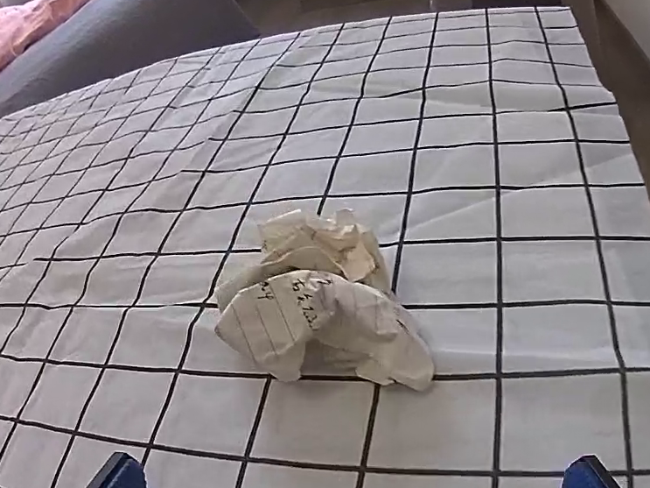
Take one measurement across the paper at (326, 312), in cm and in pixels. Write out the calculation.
Physical size ≈ 6.1 cm
Edges: (323, 370), (332, 220)
Size in pixels = √((332 - 323)² + (370 - 220)²) = 150 px
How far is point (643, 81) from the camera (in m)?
1.064
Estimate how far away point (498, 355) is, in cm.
20.2
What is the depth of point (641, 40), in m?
1.063
